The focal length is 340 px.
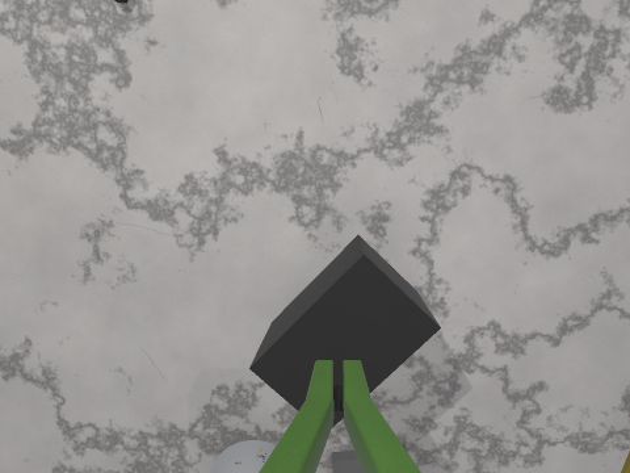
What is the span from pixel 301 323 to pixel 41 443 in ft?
0.776

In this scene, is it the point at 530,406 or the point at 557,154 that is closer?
the point at 557,154

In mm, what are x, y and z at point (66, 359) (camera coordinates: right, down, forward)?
(-170, 85, 248)

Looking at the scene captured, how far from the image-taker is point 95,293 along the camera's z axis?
238 mm

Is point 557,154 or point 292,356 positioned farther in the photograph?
point 557,154

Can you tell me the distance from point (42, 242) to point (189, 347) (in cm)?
11.6

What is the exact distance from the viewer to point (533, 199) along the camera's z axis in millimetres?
204

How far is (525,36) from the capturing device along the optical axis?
7.47 inches

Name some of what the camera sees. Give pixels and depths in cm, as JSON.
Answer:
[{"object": "block", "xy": [345, 325], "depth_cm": 16.8}]

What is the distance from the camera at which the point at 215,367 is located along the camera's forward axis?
0.240m

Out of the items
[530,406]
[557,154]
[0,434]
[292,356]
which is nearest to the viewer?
[292,356]

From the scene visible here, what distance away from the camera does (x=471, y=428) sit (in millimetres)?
233

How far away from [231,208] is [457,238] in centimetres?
14.4

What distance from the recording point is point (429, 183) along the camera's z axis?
20.8cm

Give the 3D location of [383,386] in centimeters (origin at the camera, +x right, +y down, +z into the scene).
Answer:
(4.8, 10.3, 23.3)

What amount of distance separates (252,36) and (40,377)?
269 millimetres

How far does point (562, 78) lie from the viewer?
19.2 centimetres

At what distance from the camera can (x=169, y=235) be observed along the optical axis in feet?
0.745
